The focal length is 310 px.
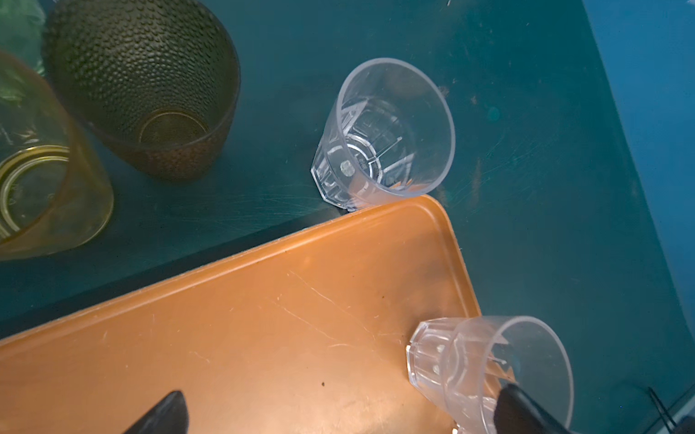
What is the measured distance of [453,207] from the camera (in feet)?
1.016

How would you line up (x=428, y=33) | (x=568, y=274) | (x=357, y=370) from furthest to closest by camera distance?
(x=568, y=274) > (x=428, y=33) > (x=357, y=370)

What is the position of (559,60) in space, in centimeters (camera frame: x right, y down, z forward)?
(27.5, -19.0, 41.0)

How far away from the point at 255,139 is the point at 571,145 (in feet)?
1.264

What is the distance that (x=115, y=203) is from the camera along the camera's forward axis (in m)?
0.203

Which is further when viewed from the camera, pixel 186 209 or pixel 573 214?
pixel 573 214

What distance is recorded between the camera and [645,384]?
380 millimetres

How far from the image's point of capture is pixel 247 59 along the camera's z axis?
253mm

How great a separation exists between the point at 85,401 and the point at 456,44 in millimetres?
430

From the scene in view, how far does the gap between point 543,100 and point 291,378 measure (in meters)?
0.406

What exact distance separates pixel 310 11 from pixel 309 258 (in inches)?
8.24

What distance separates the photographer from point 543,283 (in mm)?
339

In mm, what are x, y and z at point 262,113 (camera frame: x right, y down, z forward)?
(-70, -78, 251)

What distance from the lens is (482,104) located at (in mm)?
346

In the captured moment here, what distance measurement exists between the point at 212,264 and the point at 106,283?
2.58 inches

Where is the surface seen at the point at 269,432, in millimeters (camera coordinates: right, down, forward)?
(-56, 144, 215)

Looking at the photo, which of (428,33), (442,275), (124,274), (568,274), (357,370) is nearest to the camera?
(124,274)

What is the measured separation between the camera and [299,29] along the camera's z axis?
0.903 ft

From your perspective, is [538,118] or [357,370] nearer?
[357,370]

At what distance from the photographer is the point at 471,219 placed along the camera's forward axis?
31.6 cm

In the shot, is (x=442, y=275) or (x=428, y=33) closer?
(x=442, y=275)

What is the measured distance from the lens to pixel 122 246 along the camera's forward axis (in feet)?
0.662

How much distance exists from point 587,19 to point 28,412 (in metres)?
0.697
